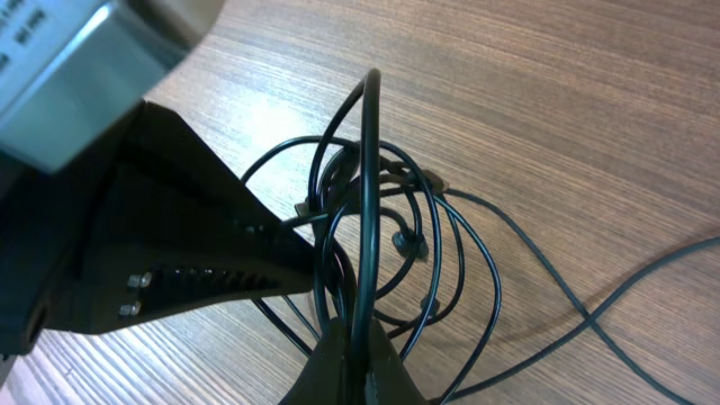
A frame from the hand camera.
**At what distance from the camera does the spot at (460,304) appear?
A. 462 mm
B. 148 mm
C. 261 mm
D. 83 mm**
C

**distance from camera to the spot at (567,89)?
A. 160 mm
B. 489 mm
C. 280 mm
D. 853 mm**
C

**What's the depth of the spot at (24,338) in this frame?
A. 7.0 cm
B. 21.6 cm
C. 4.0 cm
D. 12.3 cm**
A

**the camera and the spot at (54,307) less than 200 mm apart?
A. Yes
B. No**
A

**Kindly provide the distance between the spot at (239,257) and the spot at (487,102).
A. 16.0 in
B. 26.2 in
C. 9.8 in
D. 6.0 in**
C

